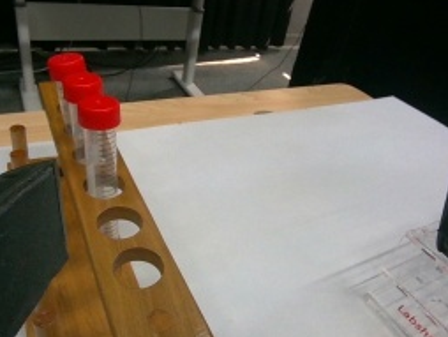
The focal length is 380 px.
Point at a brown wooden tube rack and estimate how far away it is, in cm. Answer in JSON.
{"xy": [110, 323], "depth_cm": 15.0}
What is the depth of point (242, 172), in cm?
39.5
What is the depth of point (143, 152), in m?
0.391
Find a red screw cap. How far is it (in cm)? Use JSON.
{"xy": [99, 115], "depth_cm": 18.5}
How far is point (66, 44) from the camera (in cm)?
205.4
